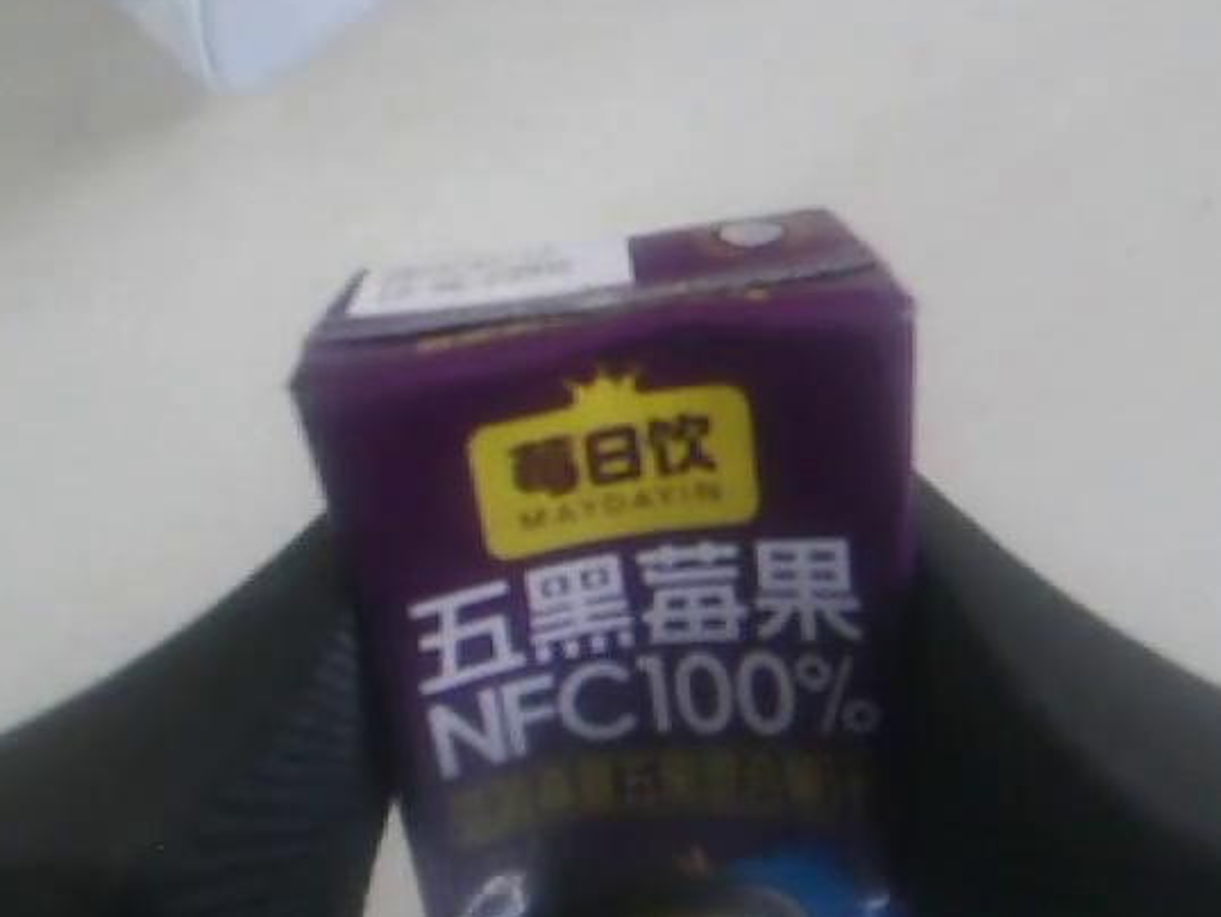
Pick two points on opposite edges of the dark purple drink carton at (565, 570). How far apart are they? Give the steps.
True span ≈ 4.7 cm
Opposite edges: (355, 570), (911, 570)
Span in the image = 911 − 355 = 556 px
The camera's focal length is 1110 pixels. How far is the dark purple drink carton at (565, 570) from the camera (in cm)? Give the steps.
Depth = focal length × true span ÷ span in the image = 1110 × 4.7 ÷ 556 = 9.4 cm
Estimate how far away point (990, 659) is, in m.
0.083
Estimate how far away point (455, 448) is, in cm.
9.0
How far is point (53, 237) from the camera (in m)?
0.188
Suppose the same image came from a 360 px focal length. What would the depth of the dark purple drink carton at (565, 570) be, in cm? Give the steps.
Depth = focal length × true span ÷ span in the image = 360 × 4.7 ÷ 556 = 3.0 cm
